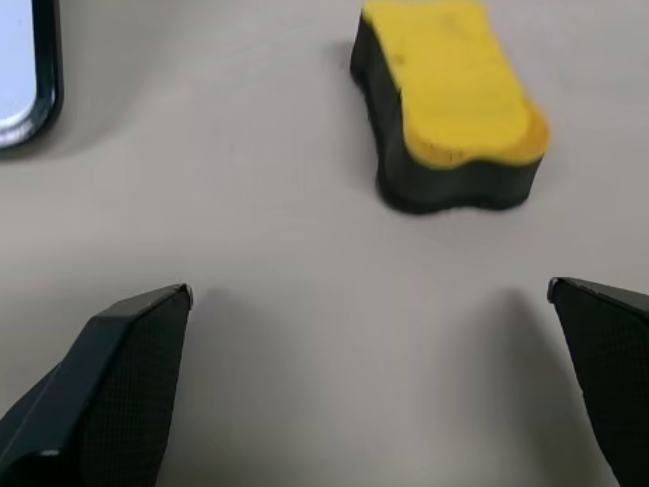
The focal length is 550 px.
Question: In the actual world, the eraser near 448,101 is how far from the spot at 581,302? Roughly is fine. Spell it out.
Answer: Forty-nine millimetres

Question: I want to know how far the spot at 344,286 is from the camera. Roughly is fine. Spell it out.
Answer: One hundred thirteen millimetres

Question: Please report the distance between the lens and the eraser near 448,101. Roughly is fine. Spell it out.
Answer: One hundred sixteen millimetres

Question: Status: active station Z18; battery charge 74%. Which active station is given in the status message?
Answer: The active station is Z18.

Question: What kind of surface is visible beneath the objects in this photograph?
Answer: The objects rest on a plain, smooth, light grey surface.

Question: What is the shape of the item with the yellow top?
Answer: It is an oblong block with rounded corners and sides that curve inward.

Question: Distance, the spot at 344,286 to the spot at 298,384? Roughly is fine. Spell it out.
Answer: Twenty-three millimetres

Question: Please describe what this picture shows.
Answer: The picture shows a yellow and black block resting on a pale surface, with two dark gripper fingers in the lower corners and part of a dark-edged object at the upper left.

